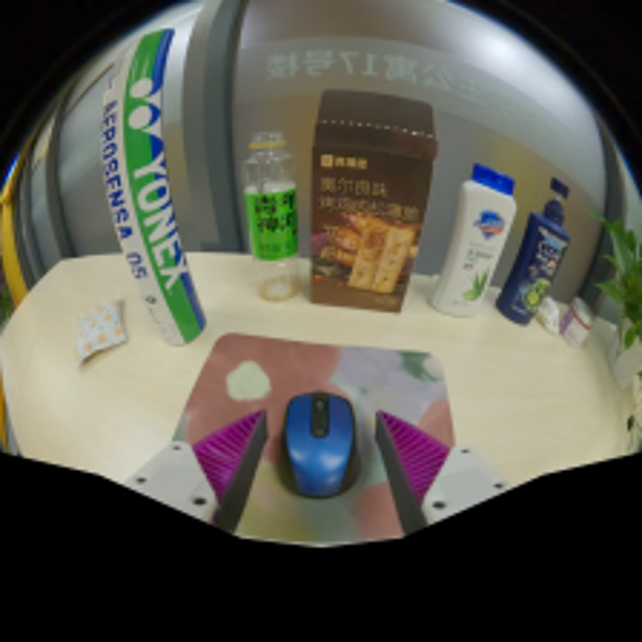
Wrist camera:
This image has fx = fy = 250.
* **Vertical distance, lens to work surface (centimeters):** 21
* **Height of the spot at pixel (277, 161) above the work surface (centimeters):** 18
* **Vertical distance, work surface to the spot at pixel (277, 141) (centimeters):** 20
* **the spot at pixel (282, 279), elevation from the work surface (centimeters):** 3
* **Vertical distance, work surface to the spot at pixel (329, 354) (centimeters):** 0
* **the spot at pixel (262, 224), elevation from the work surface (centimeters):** 11
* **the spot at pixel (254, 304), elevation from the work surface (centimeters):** 0
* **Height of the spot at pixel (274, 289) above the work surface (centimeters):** 2
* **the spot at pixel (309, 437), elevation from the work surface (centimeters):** 4
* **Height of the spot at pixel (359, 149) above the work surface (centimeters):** 19
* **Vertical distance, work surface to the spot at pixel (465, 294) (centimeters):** 4
